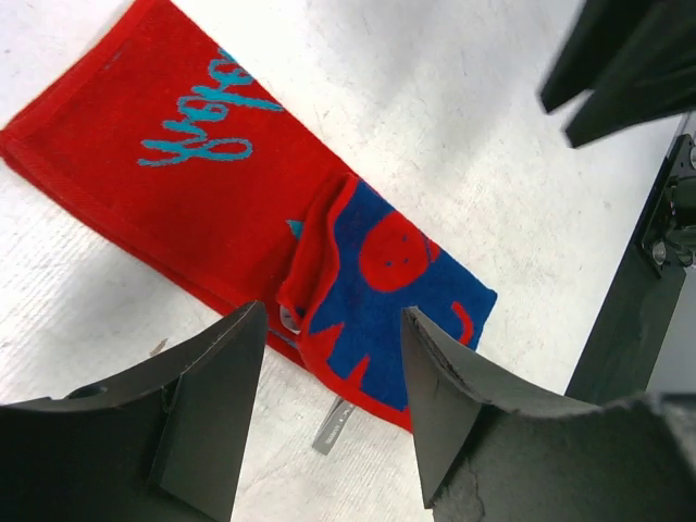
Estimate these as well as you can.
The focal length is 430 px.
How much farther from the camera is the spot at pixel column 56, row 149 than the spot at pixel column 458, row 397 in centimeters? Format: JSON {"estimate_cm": 14.0}
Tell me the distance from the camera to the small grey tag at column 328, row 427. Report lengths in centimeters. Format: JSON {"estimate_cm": 29.4}
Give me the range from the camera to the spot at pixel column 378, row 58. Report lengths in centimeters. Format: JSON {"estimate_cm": 32.0}
